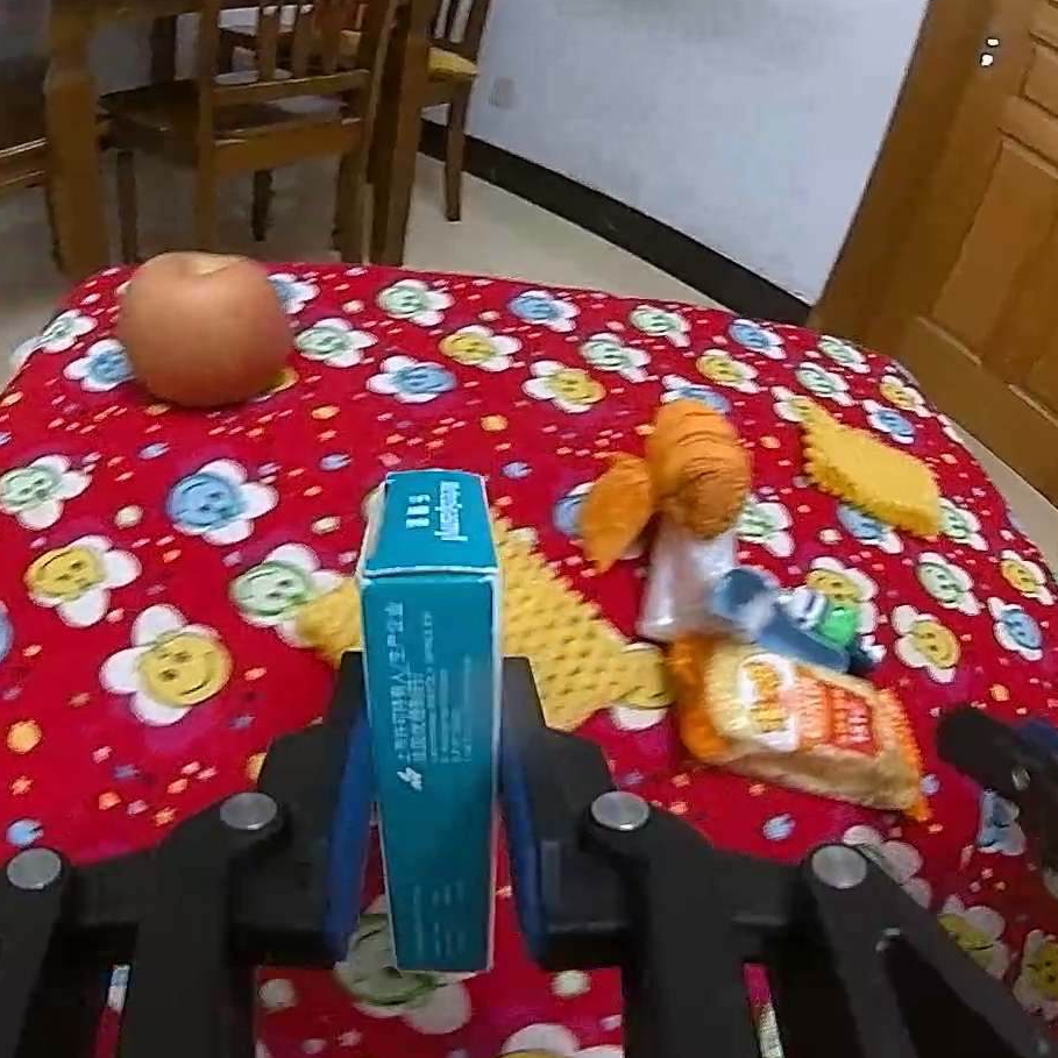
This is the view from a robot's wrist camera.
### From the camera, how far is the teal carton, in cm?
~8.6 cm

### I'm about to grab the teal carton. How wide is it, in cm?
~1.7 cm

